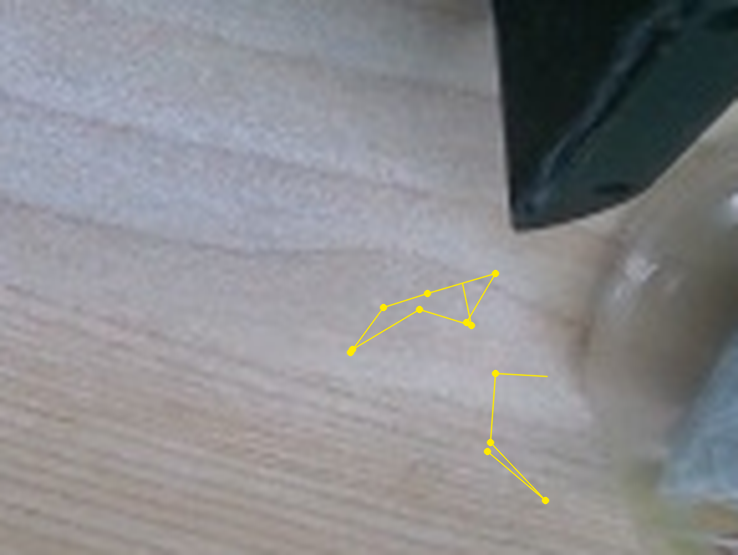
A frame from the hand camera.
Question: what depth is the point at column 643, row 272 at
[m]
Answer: 0.123 m

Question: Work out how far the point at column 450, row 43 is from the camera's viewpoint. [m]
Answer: 0.108 m

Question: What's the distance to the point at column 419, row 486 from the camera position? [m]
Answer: 0.137 m

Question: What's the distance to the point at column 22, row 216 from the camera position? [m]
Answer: 0.112 m

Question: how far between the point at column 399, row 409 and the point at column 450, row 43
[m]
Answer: 0.045 m

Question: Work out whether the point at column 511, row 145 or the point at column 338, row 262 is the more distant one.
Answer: the point at column 338, row 262

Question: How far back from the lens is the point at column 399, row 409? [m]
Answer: 0.131 m

